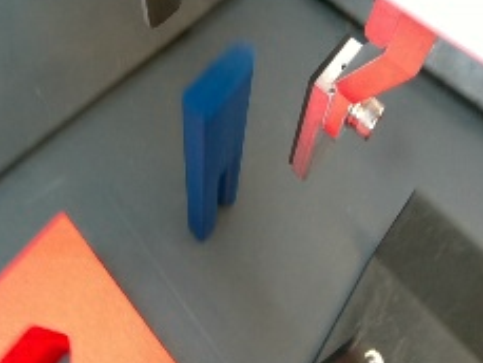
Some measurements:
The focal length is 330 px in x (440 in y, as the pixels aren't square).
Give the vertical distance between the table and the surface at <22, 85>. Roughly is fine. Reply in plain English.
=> It's 3 centimeters up.
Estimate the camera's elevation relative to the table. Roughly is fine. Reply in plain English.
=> It's 21 centimeters up.
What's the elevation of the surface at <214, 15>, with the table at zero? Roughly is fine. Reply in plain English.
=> Its height is 0 centimeters.
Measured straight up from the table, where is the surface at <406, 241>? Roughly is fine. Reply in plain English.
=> Its height is 2 centimeters.
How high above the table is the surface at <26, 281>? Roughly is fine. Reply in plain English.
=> It's 5 centimeters up.
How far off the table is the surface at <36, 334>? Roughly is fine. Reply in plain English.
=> Its height is 4 centimeters.
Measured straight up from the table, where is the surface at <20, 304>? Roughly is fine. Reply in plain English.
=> Its height is 5 centimeters.
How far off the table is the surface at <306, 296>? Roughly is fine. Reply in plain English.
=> It's 0 centimeters up.
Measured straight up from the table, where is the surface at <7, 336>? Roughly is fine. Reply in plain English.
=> Its height is 5 centimeters.
